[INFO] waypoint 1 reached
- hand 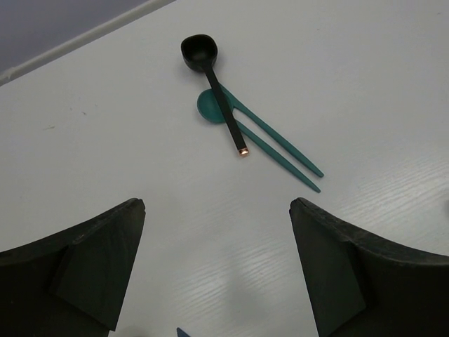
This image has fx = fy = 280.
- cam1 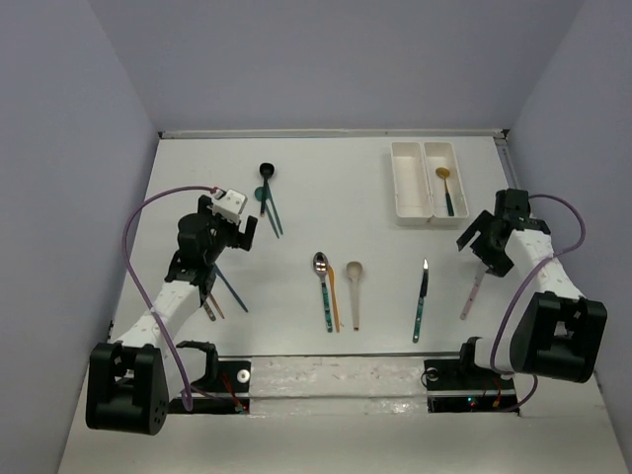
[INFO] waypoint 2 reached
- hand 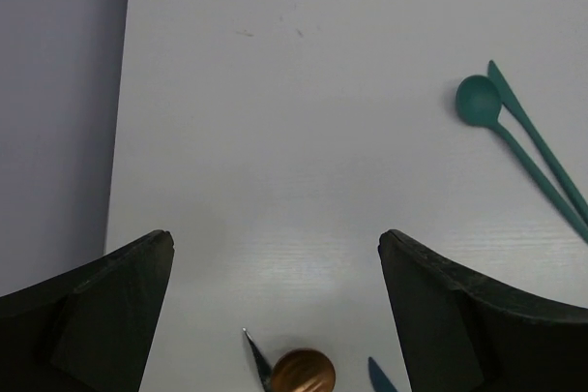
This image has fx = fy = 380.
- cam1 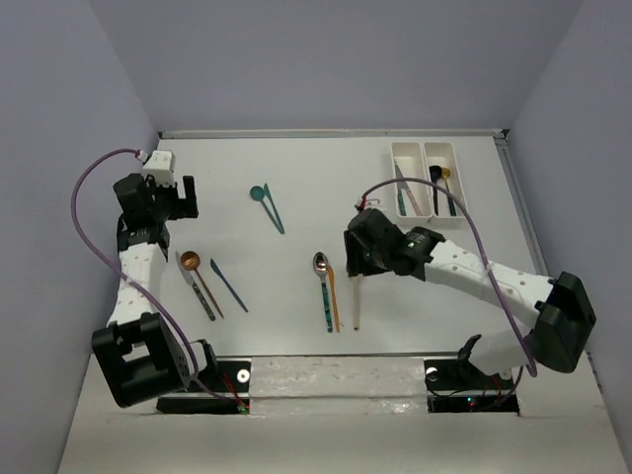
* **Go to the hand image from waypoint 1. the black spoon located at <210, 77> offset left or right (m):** left 0.013
